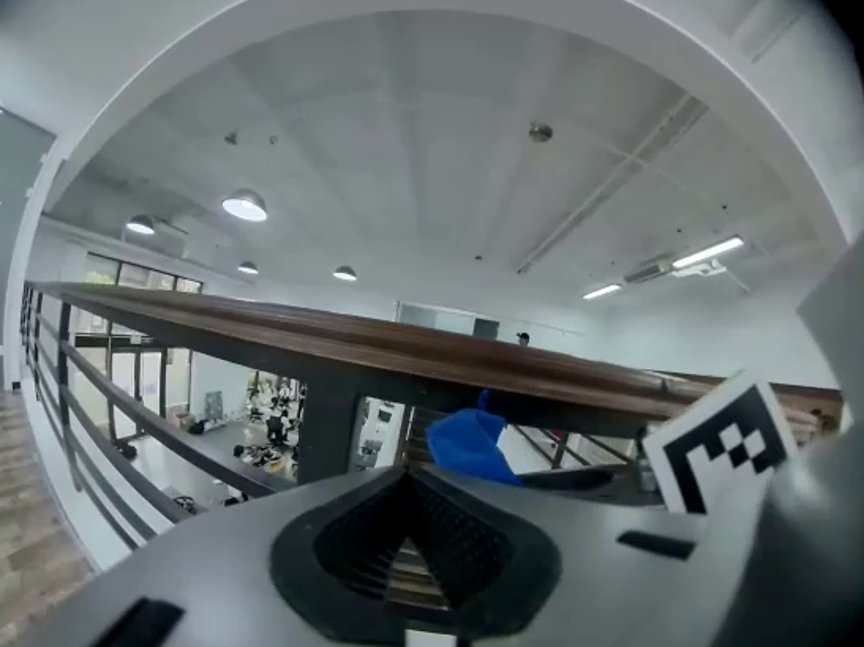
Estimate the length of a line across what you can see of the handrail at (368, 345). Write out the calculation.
Physical size ≈ 4.6 cm
Edge pixels: (365, 367), (372, 320)
Apparent size = sqrt((372 - 365)^2 + (367 - 320)^2) = 48 px
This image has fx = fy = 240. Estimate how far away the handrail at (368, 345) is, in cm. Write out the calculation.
Depth = focal length * physical size / apparent size = 240 * 4.6 / 48 = 23.0 cm
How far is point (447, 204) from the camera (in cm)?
396.1
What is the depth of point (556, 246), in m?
4.148
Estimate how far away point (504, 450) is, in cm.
263.7
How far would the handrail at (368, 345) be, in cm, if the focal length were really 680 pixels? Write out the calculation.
Depth = focal length * physical size / apparent size = 680 * 4.6 / 48 = 65.2 cm
